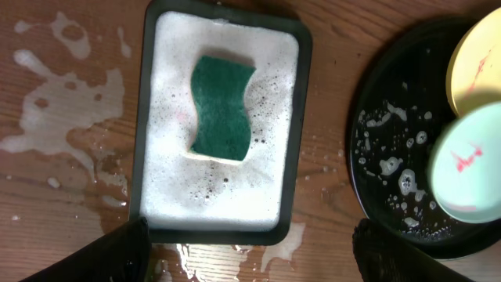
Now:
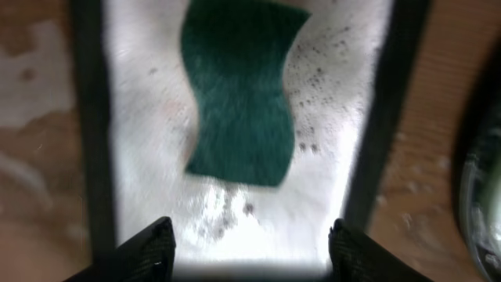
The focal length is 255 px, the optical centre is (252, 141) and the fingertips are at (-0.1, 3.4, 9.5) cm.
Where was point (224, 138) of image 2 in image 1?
[212, 130]
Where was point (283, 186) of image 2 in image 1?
[246, 166]
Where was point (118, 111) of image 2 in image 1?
[151, 117]
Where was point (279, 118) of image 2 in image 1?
[242, 120]
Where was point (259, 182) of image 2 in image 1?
[232, 157]
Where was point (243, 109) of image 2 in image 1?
[223, 114]
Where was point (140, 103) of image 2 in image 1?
[163, 114]
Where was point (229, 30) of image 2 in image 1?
[216, 75]
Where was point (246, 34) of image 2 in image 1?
[224, 78]
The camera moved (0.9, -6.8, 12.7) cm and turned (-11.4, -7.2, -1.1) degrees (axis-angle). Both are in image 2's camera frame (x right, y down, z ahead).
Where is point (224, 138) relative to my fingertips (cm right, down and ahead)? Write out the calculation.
Same point in image 1: (212, 130)
Lens distortion: small
Corrected for the turn = (212, 130) rotated by (11.4, 7.2, 1.1) degrees = (244, 78)
Parallax in y = 78 - 138 = -60 px
Pixels from centre = 78 - 141 = -63 px
Depth = (focal length * move down - pixels from centre * move ahead) / parallax = (255 * (-6.8) - (-63) * 12.7) / (-60) = (-1734 - (-800.1)) / (-60) = -933.9 / (-60) = 15.6 cm
Right of the camera = (x - centre x) * depth / focal length = (224 - 252) * 15.6 / 255 = -1.7 cm
Down from the camera = (y - centre y) * depth / focal length = (138 - 141) * 15.6 / 255 = -0.2 cm
From the fingertips = (right, down, depth) - fingertips = (-1.7, -0.2, 15.6) - (-0.1, 3.4, 9.5) = (-1.6, -3.6, 6.1) cm
Between the fingers? no
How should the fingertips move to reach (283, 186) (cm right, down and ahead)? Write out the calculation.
Same point in image 1: (246, 166)
Lens distortion: small
Corrected for the turn = (246, 166) rotated by (11.4, 7.2, 1.1) degrees = (278, 115)
Parallax in y = 115 - 186 = -71 px
Pixels from centre = 115 - 141 = -26 px
Depth = (focal length * move down - pixels from centre * move ahead) / parallax = (255 * (-6.8) - (-26) * 12.7) / (-71) = (-1734 - (-330.2)) / (-71) = -1403.8 / (-71) = 19.8 cm
Right of the camera = (x - centre x) * depth / focal length = (283 - 252) * 19.8 / 255 = 2.4 cm
Down from the camera = (y - centre y) * depth / focal length = (186 - 141) * 19.8 / 255 = 3.5 cm
From the fingertips = (right, down, depth) - fingertips = (2.4, 3.5, 19.8) - (-0.1, 3.4, 9.5) = (2.5, 0.1, 10.3) cm
Between the fingers? no
